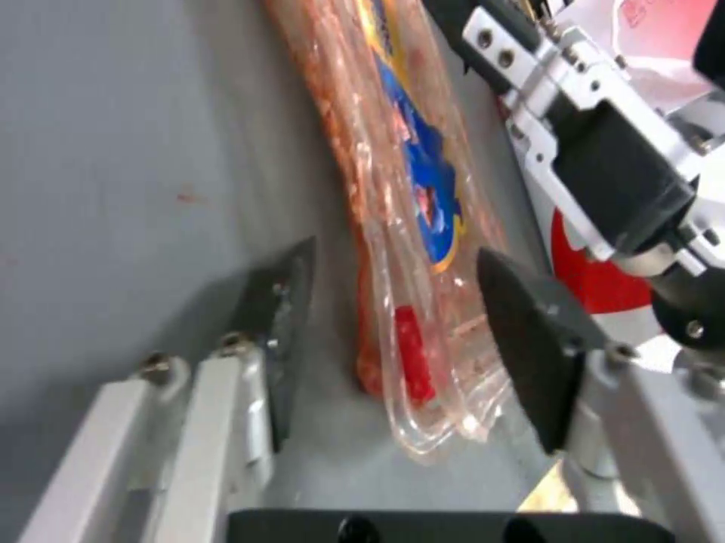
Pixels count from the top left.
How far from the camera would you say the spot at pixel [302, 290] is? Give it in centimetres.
Approximately 11 cm.
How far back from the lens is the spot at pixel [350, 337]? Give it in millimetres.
Approximately 141 mm.
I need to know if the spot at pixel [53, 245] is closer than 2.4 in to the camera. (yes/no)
No.
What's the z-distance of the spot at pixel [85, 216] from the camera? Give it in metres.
Approximately 0.09 m.
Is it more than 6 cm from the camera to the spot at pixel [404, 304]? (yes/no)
Yes.
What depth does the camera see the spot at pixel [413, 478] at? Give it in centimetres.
Approximately 14 cm.
